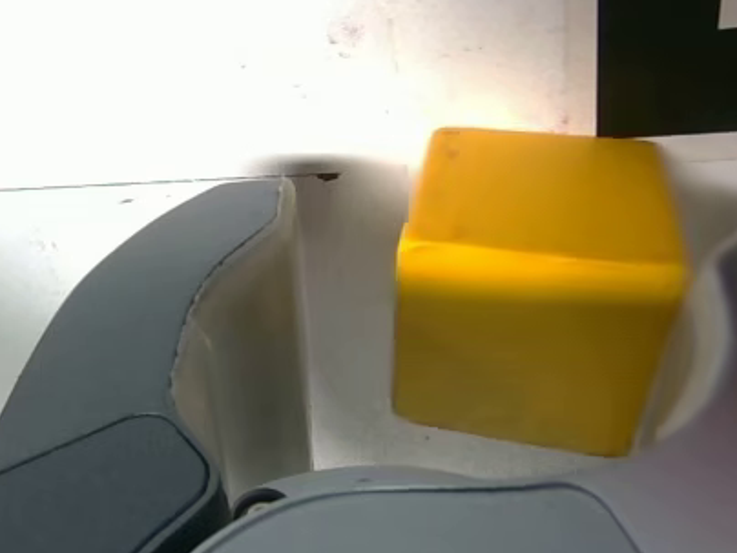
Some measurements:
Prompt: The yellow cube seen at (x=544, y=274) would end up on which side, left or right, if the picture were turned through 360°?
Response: right

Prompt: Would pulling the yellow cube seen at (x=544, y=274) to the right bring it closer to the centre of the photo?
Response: no

